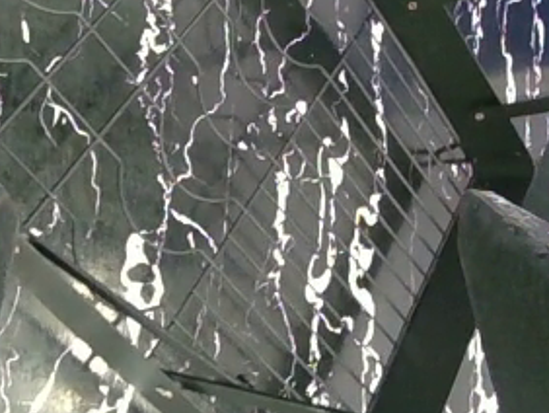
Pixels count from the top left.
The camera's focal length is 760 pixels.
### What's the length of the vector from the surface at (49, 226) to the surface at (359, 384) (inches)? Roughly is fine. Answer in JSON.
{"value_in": 9}

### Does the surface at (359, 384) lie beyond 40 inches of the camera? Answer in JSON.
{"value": false}

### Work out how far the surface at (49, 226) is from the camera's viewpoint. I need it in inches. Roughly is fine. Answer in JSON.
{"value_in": 14}

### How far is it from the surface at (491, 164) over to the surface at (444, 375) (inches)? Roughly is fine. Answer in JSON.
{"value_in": 6}

